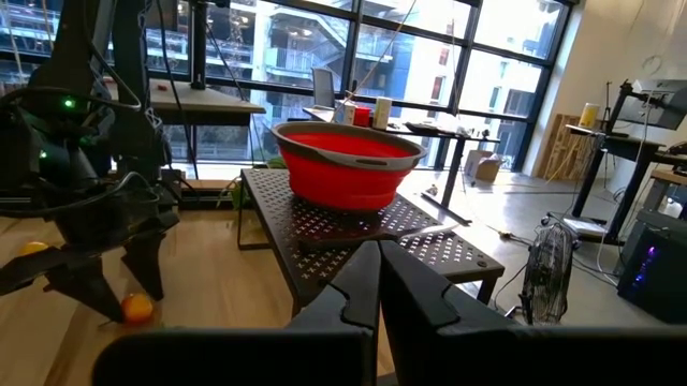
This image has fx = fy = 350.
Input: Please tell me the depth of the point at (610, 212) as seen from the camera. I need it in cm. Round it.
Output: 352cm
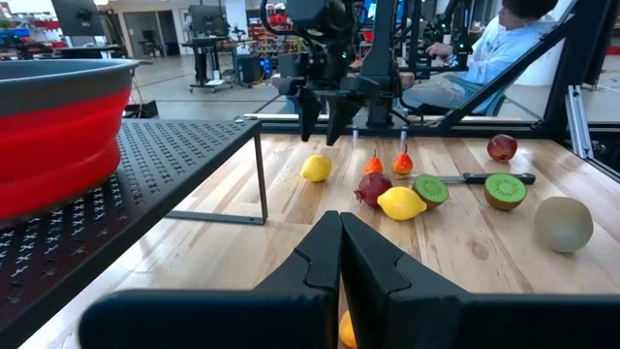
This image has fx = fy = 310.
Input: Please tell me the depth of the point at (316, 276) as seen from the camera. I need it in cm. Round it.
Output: 6cm
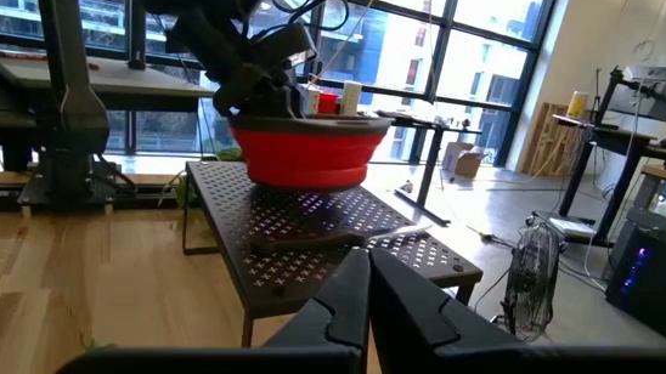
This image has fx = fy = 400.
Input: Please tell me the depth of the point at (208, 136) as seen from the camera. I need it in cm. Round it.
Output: 350cm
